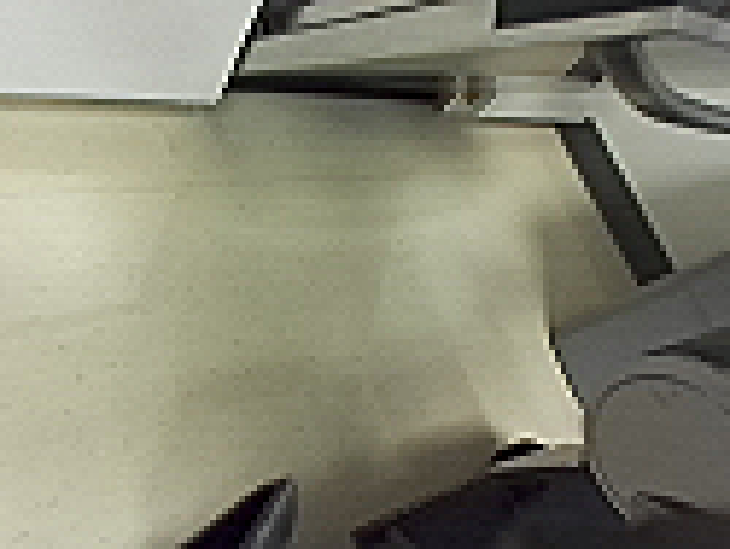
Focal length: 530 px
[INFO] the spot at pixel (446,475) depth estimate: 94.0 cm
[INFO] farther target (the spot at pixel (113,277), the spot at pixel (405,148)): the spot at pixel (405,148)
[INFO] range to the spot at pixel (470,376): 106.2 cm
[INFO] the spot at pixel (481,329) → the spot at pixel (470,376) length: 11.8 cm
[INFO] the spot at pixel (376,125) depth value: 125.4 cm
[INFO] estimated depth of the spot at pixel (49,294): 73.9 cm
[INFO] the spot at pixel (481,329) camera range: 113.3 cm
